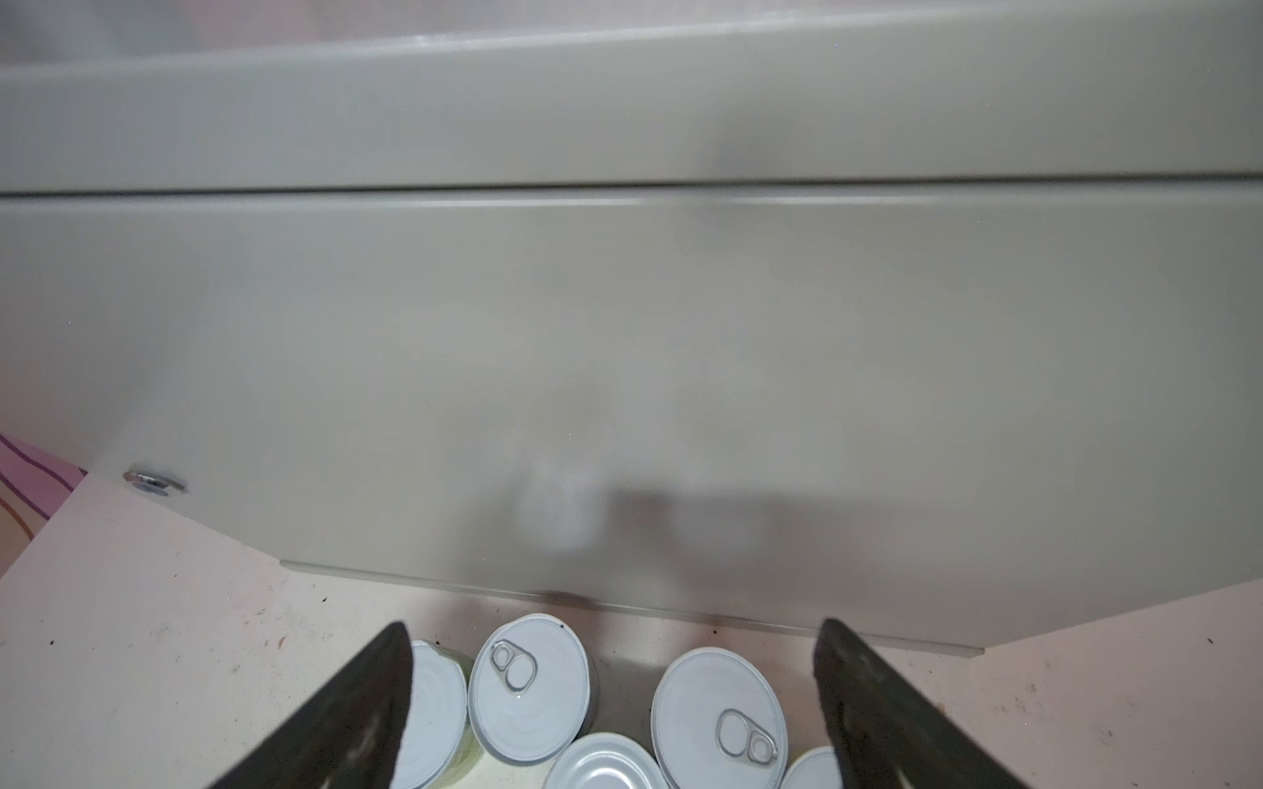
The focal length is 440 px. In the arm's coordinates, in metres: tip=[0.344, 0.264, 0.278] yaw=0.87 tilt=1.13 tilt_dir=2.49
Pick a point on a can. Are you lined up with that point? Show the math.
Can: pixel (717, 718)
Going straight down, the gripper lands at: (642, 721)
Error right in the picture ≈ 0.044 m
Error up in the picture ≈ -0.002 m
Picture right, in the arm's axes = (cos(yaw), sin(yaw)) = (cos(0.87), sin(0.87)) = (0.645, 0.764)
Picture up, in the arm's axes = (-sin(yaw), cos(yaw)) = (-0.764, 0.645)
Move = error right * picture right + error up * picture up = 0.044 * (0.645, 0.764) + (-0.002) * (-0.764, 0.645) = (0.030, 0.032) m
New position = tip + move = (0.344, 0.264) + (0.030, 0.032) = (0.374, 0.296) m
Distance to move = sqrt(0.030^2 + 0.032^2) = 0.044 m
Lined up (within 0.02 m)? 0.044 >= 0.02, so no
